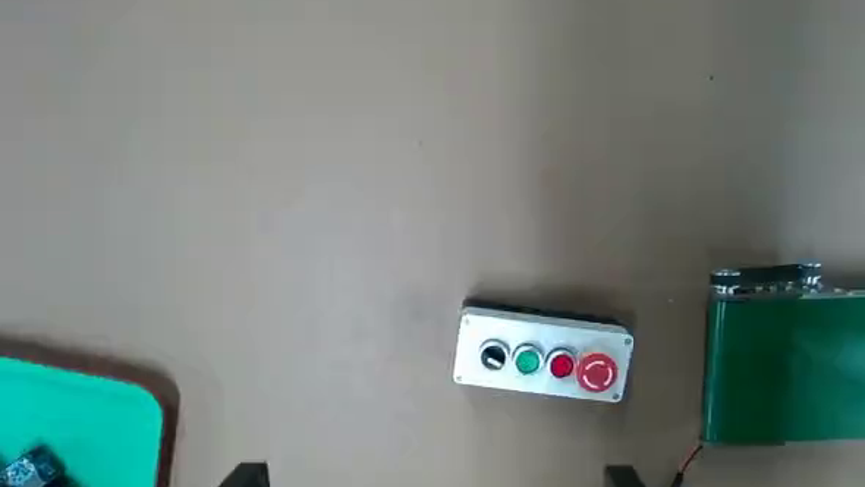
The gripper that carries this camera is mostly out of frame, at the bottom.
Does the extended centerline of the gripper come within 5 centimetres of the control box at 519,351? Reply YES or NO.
NO.
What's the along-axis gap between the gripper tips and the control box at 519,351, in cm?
About 39.1 centimetres.
